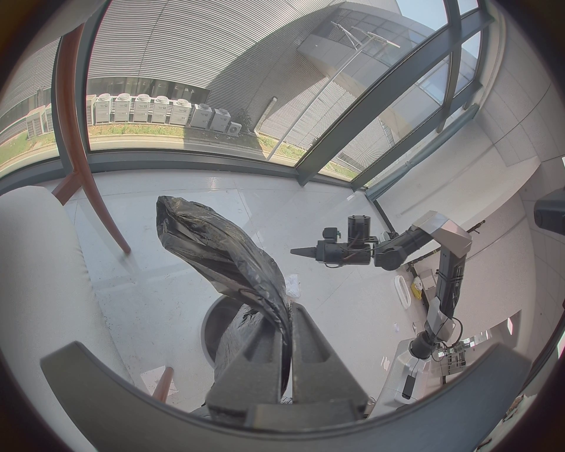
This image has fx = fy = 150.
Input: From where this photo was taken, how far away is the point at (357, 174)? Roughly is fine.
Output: The scene depth at the point at (357, 174) is 2.25 metres.
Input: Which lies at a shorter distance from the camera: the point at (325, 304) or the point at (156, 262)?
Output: Of the two, the point at (325, 304) and the point at (156, 262), the one nearest the camera is the point at (156, 262).
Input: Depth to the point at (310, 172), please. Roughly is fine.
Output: Judging by eye, the point at (310, 172) is 1.26 metres from the camera.
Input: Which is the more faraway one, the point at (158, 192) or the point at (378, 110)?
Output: From the camera's viewpoint, the farther of the point at (158, 192) and the point at (378, 110) is the point at (378, 110).
